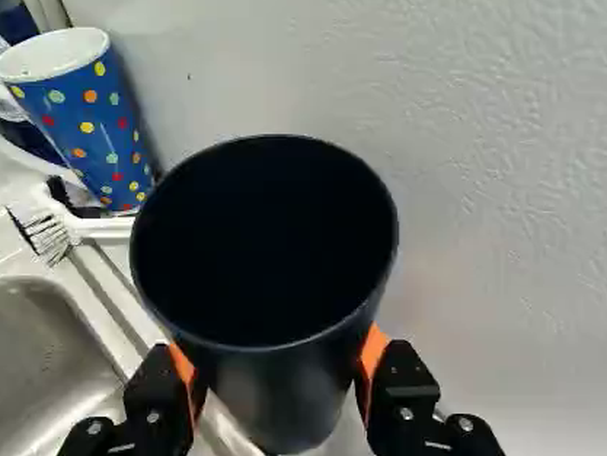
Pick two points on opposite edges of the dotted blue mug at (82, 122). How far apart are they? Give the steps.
Real span: about 12.6 cm
Endpoints: (3, 154), (133, 103)
Apparent span = sqrt((133 - 3)^2 + (154 - 103)^2) = 140 px
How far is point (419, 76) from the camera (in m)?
0.115
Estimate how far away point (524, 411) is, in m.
0.169
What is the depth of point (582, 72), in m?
0.084
